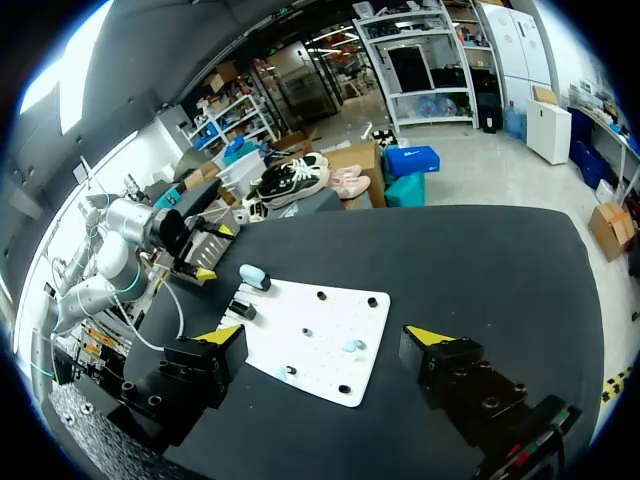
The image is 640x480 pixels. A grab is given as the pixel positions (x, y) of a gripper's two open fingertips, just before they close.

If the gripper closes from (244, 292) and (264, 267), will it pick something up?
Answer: Yes

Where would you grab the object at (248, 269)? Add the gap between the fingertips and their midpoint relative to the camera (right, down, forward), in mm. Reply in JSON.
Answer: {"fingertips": [[251, 295], [264, 266]], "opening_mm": 64, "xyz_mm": [-121, 54, 370]}

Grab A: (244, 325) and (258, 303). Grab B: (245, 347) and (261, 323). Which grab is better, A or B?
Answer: A

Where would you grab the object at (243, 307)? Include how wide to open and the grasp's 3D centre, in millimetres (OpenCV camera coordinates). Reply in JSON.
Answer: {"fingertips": [[242, 298], [251, 329]], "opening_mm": 78, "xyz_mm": [-138, 110, 346]}

